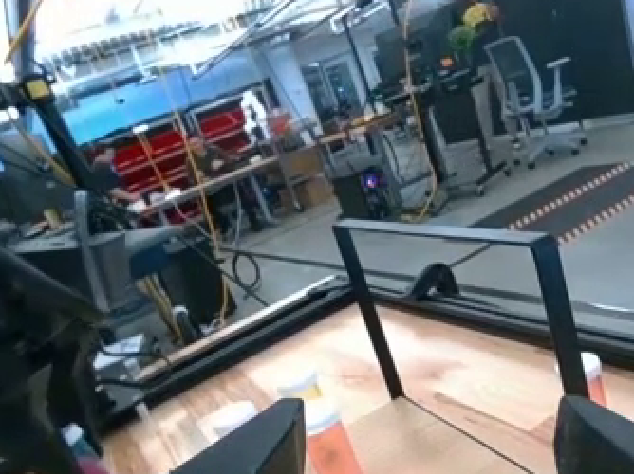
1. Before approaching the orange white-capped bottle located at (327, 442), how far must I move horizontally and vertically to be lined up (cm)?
left 4, down 13
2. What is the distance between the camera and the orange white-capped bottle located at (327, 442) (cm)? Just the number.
35
